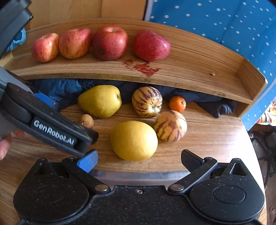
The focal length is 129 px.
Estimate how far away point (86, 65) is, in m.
0.194
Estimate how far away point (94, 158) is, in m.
0.115
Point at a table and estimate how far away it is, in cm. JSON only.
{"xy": [215, 142], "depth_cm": 21.9}
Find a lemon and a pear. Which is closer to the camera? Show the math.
Lemon: pixel (134, 140), depth ≈ 15.0 cm
Pear: pixel (101, 101), depth ≈ 18.1 cm
Depths: 15.0 < 18.1
Answer: lemon
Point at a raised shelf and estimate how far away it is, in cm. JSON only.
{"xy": [189, 69], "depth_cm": 23.6}
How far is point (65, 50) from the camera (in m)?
0.175
